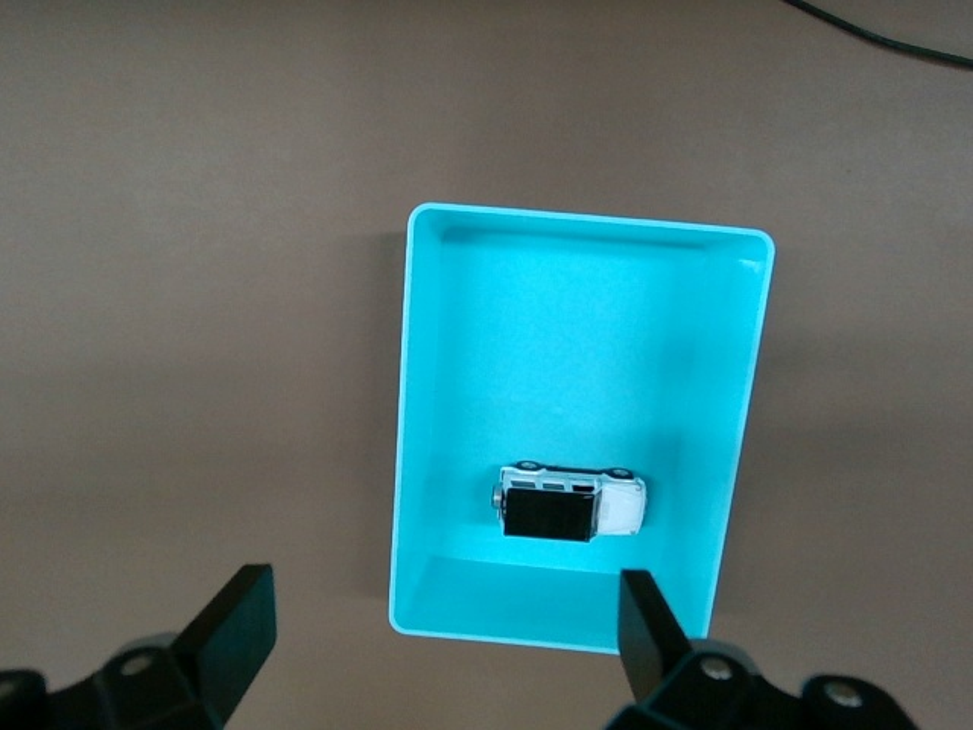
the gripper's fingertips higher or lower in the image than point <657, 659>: Higher.
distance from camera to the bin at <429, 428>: 0.445 m.
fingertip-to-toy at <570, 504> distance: 0.288 m.
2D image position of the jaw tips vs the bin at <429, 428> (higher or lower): Lower.
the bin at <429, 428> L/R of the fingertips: Left.
